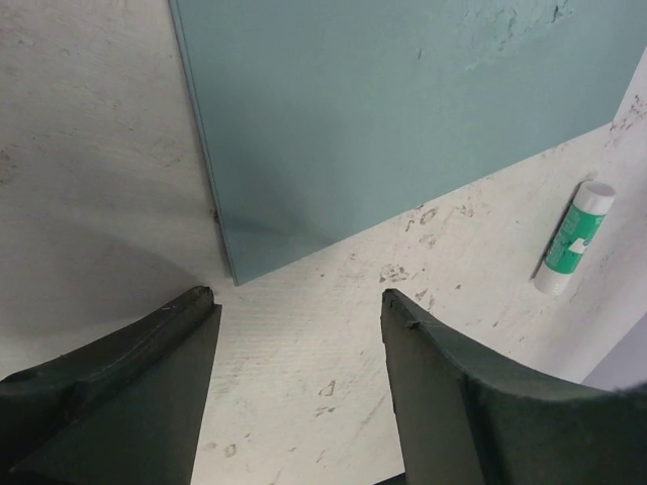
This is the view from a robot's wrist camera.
Operator: Can you estimate how far the spot near x=391, y=121 is from the spot at x=366, y=59? Answer in m. Round it. Format: JSON
Robot: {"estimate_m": 0.03}
Operator: What distance separates the spot near x=391, y=121 from the camera? Answer in m. Round it. Format: JSON
Robot: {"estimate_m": 0.15}
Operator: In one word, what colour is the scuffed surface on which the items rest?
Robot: White
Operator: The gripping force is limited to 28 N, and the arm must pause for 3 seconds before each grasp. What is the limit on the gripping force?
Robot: 28 N
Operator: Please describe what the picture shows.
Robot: Two dark gripper fingers are open near the corner of a flat grey-green panel, with a green and white glue stick lying to the right on a pale, marked surface.
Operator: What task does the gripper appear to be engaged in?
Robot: The gripper appears to be approaching the corner of a flat grey-green panel, possibly to grasp or move it.
Operator: Estimate how far from the lens the spot at x=254, y=399 is. Answer in m. Round it. Format: JSON
Robot: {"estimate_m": 0.21}
